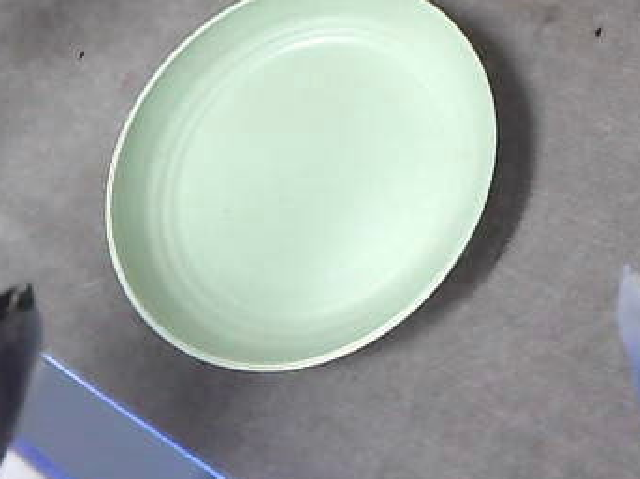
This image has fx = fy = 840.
- Can I get the width of the mint-green plate?
- about 19.6 cm
